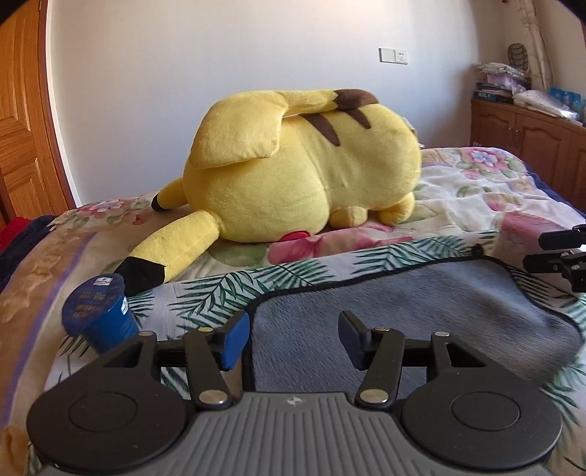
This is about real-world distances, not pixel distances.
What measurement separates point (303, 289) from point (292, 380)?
4.22 inches

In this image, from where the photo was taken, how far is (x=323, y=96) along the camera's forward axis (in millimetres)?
358

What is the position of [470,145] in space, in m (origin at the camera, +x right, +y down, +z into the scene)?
(1.144, -0.707, 1.416)

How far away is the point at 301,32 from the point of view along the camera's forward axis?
1.018m

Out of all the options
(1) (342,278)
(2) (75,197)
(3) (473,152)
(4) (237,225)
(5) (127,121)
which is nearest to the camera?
(1) (342,278)

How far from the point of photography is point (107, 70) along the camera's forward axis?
2.999 feet

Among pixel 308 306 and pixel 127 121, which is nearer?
pixel 308 306

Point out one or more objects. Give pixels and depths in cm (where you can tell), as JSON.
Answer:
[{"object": "big yellow plush toy", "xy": [303, 172], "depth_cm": 36.1}, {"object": "floral blanket", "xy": [477, 190], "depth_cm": 51.5}, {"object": "wooden cabinet", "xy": [531, 135]}, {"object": "blue cup", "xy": [102, 315], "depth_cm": 16.7}]

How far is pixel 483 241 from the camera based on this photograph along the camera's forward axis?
0.307 meters

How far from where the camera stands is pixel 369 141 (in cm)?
36.9

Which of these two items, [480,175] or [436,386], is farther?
[480,175]

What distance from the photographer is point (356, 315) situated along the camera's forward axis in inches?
9.00

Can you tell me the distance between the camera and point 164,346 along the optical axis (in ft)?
0.293

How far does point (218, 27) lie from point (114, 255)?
4.064ft

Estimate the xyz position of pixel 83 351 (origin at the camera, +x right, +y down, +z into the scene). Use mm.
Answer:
(-216, 99, 200)

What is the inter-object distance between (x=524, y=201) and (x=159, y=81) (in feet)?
5.040

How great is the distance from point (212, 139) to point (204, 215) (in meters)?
0.099

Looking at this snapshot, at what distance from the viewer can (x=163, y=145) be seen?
1226 mm
